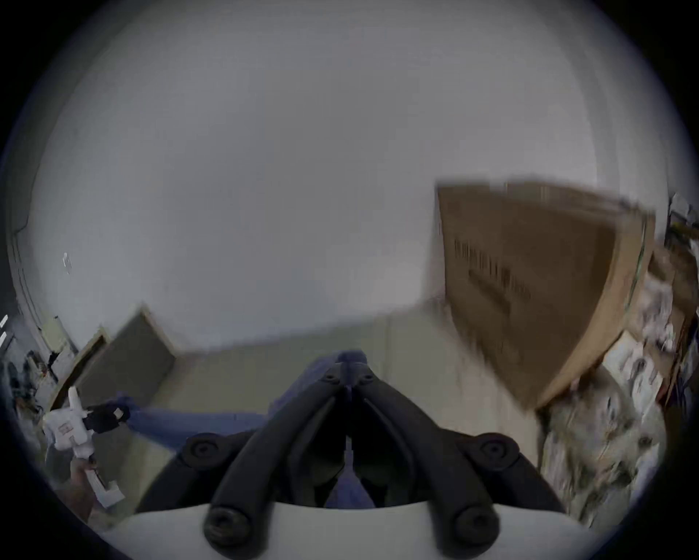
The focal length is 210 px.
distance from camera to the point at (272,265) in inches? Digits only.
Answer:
29.4
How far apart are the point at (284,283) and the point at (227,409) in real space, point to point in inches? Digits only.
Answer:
20.4
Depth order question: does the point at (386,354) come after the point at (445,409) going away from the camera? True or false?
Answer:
True
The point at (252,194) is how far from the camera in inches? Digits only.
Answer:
24.3
